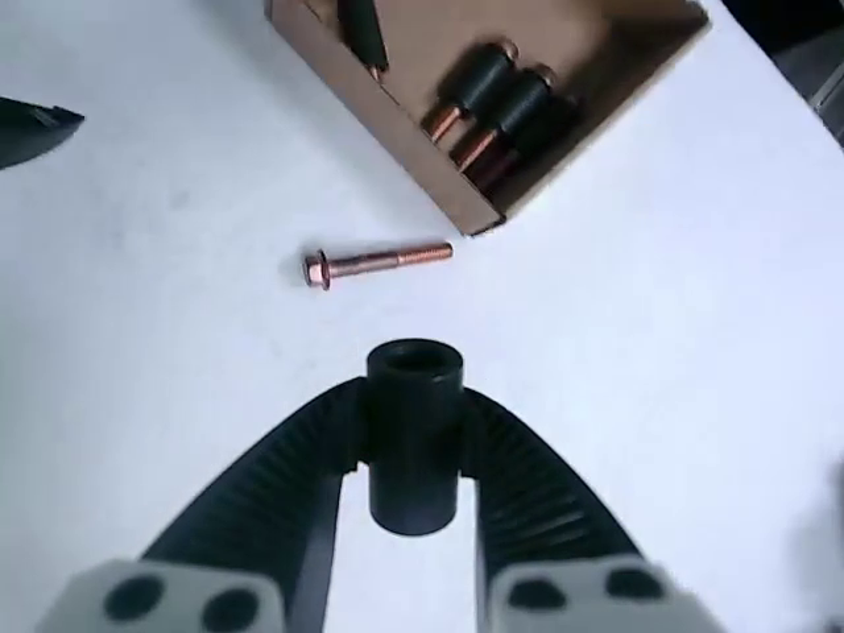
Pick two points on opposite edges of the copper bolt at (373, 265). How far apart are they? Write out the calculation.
Real size ≈ 6.0 cm
Opposite edges: (304, 270), (425, 263)
Size in pixels = √((425 - 304)² + (270 - 263)²) = 121 px
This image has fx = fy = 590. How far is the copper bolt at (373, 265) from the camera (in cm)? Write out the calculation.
Distance from the camera = focal length · real size / size in pixels = 590 · 6.0 / 121 = 29.3 cm
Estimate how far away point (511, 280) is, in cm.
31.2
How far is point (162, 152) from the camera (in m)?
0.27
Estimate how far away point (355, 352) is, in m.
0.29
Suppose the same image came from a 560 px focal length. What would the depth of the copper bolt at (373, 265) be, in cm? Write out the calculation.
Distance from the camera = focal length · real size / size in pixels = 560 · 6.0 / 121 = 27.8 cm
